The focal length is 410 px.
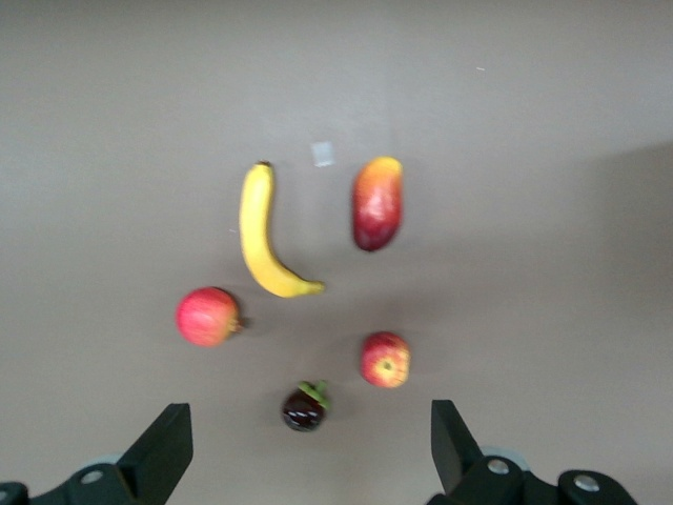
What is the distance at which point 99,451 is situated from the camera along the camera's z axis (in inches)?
24.89

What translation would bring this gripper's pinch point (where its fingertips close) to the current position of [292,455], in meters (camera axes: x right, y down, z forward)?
(-0.062, 0.245, 0.464)

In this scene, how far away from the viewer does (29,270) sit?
0.576 metres

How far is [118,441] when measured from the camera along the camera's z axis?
2.062 feet

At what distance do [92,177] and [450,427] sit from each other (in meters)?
0.586

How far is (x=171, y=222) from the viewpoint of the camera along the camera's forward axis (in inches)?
22.08

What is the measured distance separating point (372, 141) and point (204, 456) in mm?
536

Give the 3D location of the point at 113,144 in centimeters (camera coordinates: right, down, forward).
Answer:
(-30.4, -15.0, 54.1)

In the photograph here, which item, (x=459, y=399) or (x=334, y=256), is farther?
(x=459, y=399)

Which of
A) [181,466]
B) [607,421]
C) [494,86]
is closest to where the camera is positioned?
[181,466]

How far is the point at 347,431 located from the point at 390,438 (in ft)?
0.219

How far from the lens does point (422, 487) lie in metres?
0.638

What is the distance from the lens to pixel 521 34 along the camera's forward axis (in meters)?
0.511

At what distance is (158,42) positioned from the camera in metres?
0.516

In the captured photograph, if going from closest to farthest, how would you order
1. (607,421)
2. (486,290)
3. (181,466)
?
(181,466) < (486,290) < (607,421)

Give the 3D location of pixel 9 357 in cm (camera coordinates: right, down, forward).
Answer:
(-49.2, 14.9, 60.3)

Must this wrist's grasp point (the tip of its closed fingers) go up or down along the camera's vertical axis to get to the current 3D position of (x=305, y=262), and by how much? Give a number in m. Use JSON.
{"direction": "up", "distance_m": 0.055}

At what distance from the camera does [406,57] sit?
517 mm

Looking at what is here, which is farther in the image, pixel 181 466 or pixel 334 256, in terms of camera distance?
pixel 334 256

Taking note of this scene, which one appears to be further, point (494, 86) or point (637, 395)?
point (637, 395)

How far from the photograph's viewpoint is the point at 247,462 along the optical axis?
632 mm

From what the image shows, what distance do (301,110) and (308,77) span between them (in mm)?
43

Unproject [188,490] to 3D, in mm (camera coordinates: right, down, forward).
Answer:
(-241, 373, 644)

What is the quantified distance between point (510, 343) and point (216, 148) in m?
0.495

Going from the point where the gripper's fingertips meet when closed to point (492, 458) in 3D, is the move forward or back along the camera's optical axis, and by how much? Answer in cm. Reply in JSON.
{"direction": "back", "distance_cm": 5.6}

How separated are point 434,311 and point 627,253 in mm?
278

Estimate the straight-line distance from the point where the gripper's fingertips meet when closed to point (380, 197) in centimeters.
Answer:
36.7
